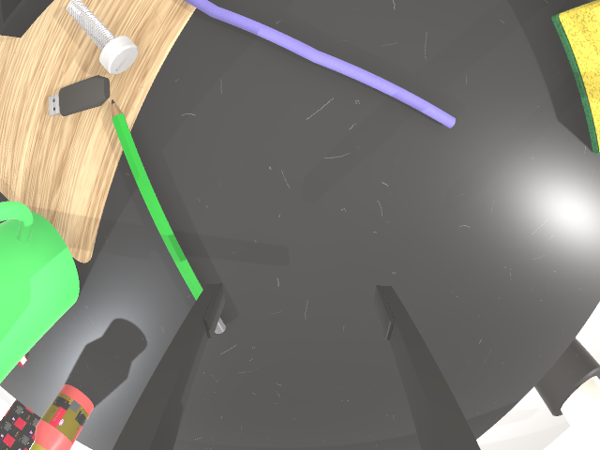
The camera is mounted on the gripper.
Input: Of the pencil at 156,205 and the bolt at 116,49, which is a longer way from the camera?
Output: pencil
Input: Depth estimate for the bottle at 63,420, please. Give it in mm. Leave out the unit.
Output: 181
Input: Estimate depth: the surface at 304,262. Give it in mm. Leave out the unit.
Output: 156
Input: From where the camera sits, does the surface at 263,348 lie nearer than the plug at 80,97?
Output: no
